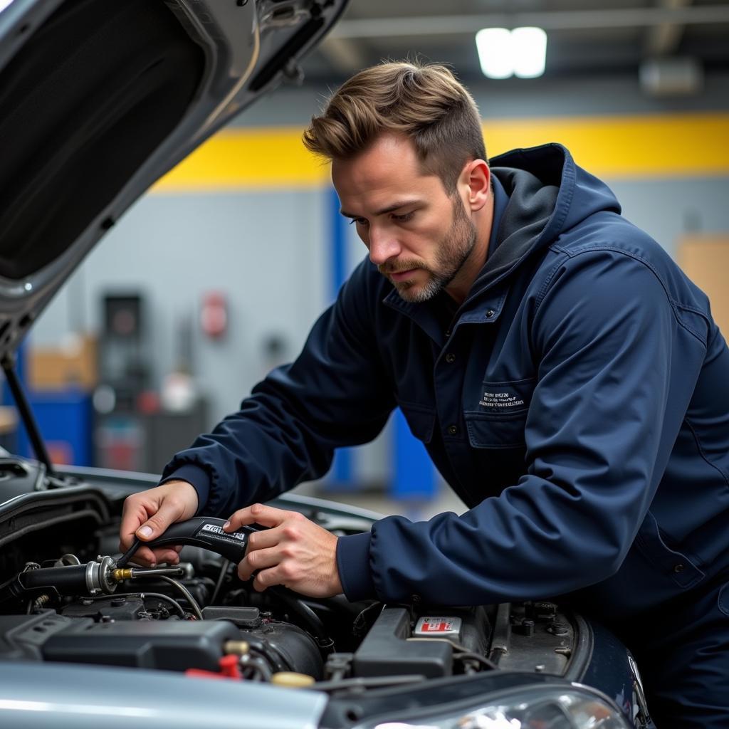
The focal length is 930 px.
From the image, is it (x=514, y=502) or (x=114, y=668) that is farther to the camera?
(x=514, y=502)

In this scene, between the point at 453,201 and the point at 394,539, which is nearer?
the point at 394,539

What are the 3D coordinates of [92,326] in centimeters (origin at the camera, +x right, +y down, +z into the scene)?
(-254, -36, 872)

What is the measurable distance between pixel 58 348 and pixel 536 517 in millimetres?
7757

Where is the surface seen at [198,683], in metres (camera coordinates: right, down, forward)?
(-0.18, 0.35, 1.03)

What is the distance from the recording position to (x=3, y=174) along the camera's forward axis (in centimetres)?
175

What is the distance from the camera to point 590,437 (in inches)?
54.4

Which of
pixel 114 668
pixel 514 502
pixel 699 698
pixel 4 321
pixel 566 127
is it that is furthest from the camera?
pixel 566 127

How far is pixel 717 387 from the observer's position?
5.49 feet

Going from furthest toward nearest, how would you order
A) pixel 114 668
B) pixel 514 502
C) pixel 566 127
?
1. pixel 566 127
2. pixel 514 502
3. pixel 114 668

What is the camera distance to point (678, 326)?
156 centimetres

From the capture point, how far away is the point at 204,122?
210cm

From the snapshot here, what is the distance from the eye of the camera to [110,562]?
1599 mm

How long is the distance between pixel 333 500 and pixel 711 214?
401 centimetres

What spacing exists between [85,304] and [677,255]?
5.30 m

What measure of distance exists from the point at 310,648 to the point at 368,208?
0.75 metres

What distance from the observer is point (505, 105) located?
8109 mm

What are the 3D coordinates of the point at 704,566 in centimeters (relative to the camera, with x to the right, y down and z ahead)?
(61, 36, 167)

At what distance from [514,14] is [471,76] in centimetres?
143

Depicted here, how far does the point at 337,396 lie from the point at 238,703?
115cm

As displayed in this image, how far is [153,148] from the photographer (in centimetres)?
204

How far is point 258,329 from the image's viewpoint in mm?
8367
